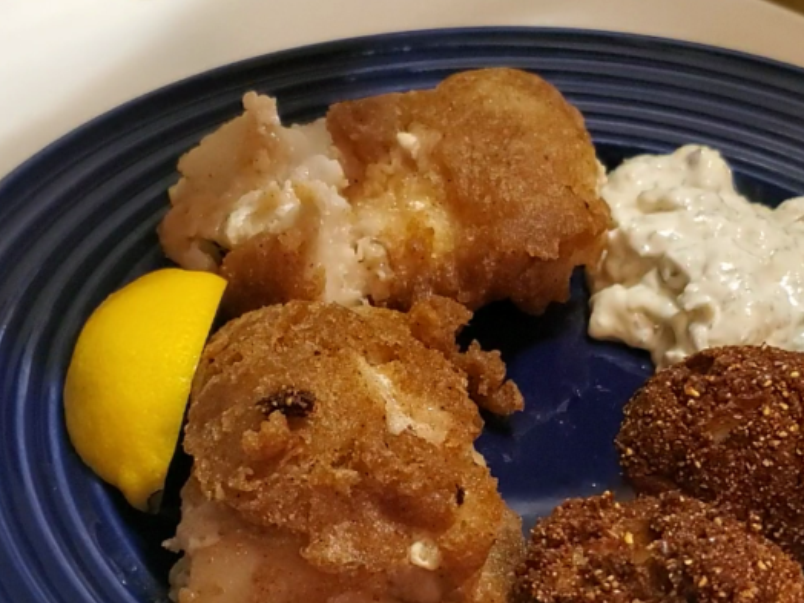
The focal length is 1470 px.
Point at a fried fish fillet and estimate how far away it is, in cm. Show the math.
Location: (398, 198)
Opposite edges: (164, 217), (599, 181)
Size in the image = sqrt((599 - 164)^2 + (217 - 181)^2) = 436 px
True size: about 9.3 cm
Depth = focal length * true size / size in the image = 1470 * 9.3 / 436 = 31.4 cm
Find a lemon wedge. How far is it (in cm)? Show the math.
Location: (138, 376)
Opposite edges: (108, 481), (171, 270)
Size in the image = sqrt((171 - 108)^2 + (481 - 270)^2) = 220 px
True size: about 4.2 cm
Depth = focal length * true size / size in the image = 1470 * 4.2 / 220 = 28.1 cm
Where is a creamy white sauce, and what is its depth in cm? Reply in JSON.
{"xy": [715, 263], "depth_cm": 32.9}
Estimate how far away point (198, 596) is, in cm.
25.6
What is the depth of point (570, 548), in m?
0.254
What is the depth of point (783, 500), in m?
0.266
